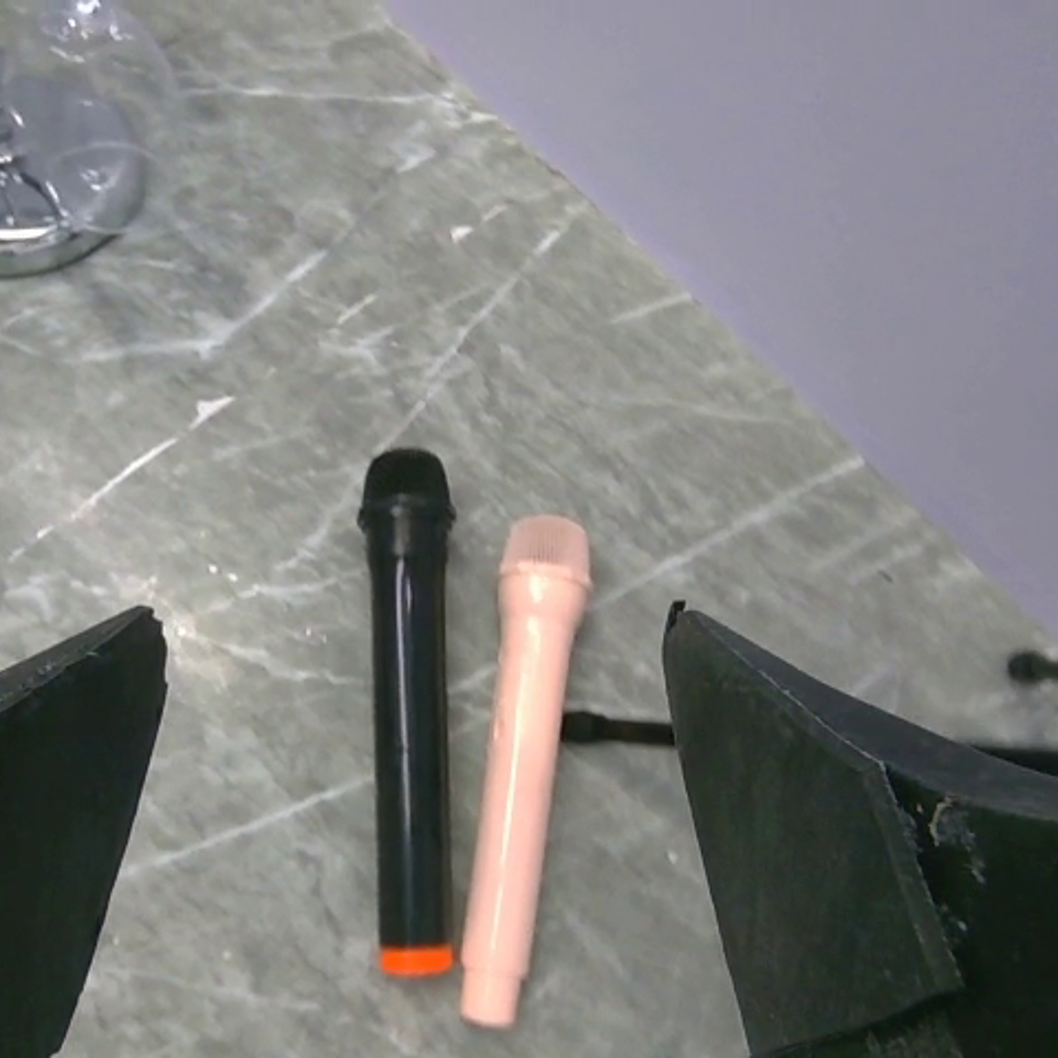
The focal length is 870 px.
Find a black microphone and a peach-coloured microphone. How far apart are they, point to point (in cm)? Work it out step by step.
Black microphone: at (406, 516), depth: about 42.1 cm
Peach-coloured microphone: at (543, 589), depth: about 42.3 cm
Difference across the image: about 7.5 cm
Depth difference = 42.3 - 42.1 = 0.2 cm
Distance = sqrt(difference across the image^2 + depth difference^2) = sqrt(7.5^2 + 0.2^2) = 7.5 cm
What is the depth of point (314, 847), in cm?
40.5
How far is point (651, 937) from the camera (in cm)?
41.9
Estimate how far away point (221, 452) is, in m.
0.464
